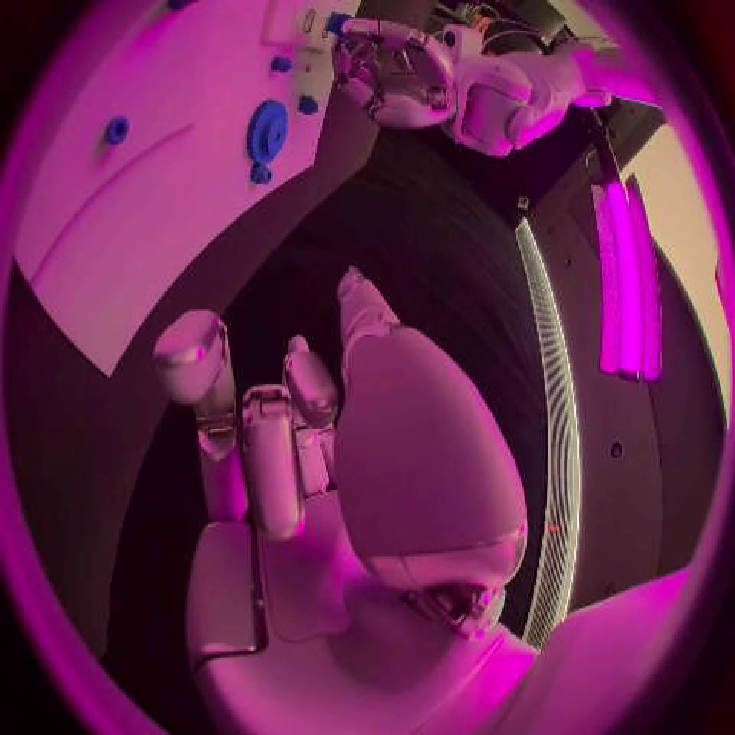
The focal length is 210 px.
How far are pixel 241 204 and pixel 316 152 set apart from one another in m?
0.184

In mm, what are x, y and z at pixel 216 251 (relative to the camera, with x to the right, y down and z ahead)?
(-180, -115, 204)

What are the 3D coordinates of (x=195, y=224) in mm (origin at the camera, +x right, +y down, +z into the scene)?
(-165, -114, 146)

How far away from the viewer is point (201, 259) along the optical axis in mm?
182

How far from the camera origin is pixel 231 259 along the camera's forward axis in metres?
0.243

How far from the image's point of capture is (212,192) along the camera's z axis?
0.144 meters

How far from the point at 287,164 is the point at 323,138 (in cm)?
11.1

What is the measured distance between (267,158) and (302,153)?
0.110 m

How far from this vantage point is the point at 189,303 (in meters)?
0.193

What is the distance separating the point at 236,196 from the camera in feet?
0.599

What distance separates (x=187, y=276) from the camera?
172 mm

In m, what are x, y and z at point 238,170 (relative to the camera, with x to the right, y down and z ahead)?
(-0.134, -0.171, 0.161)

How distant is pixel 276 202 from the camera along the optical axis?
0.907 ft

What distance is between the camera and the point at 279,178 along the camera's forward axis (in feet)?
0.779

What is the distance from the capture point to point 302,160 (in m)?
0.262
